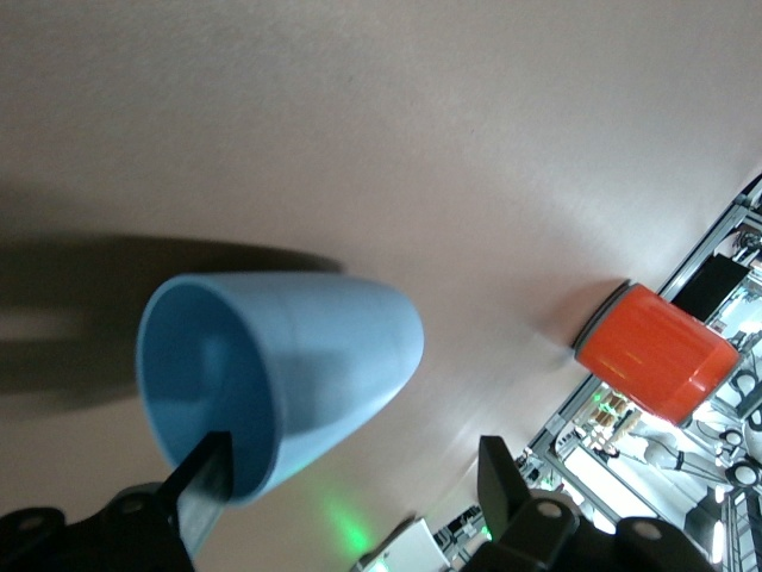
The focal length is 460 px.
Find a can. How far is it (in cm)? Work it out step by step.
Pixel: (655, 352)
Opposite edges: (625, 396), (683, 311)
Apparent size = √((683 - 625)² + (396 - 311)²) = 103 px
Real size ≈ 17.0 cm
Distance = focal length × real size / apparent size = 460 × 17.0 / 103 = 75.9 cm
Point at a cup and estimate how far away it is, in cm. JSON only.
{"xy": [280, 375], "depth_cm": 13.8}
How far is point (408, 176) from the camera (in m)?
0.223
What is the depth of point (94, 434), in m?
0.185
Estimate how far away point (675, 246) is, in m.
0.941
